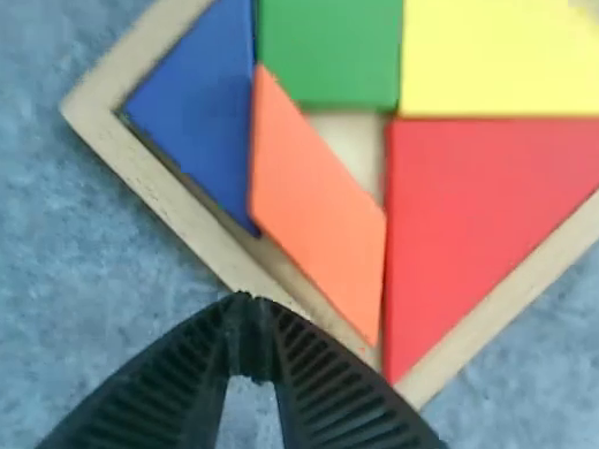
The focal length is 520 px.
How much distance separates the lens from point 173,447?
0.081 meters

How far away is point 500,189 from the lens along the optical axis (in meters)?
0.134

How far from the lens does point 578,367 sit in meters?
0.145

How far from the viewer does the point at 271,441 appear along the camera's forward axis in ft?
0.476

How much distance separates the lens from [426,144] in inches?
5.20

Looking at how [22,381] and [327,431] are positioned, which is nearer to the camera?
[327,431]

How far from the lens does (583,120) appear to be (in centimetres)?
13.2

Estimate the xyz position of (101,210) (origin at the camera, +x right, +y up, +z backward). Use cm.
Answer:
(-5.4, 0.4, -14.1)

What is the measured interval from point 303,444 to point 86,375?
0.277ft

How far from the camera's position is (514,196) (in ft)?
0.439

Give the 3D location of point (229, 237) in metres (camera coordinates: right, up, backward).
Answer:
(-0.019, -0.004, -0.139)

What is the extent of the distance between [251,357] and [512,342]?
2.94 inches

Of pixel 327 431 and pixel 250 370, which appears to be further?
pixel 250 370

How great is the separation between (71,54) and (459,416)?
0.471 feet

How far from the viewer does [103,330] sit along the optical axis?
0.143m

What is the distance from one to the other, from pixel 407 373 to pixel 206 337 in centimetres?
5.8

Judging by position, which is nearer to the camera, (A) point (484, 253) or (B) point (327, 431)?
(B) point (327, 431)

